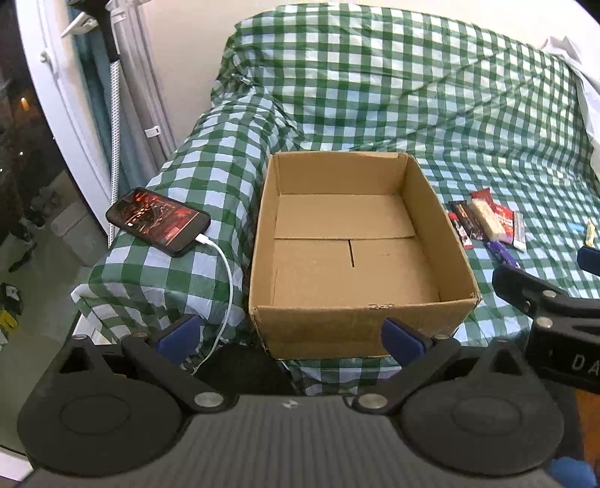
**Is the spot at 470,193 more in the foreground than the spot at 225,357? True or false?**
False

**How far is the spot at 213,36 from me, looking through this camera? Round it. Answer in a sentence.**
The range from the camera to the spot at 213,36 is 29 inches.

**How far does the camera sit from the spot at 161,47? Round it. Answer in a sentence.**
Measured from the camera, the spot at 161,47 is 29 inches away.

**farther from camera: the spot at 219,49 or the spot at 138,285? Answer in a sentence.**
Of the pair the spot at 219,49 and the spot at 138,285, the one farther out is the spot at 219,49.

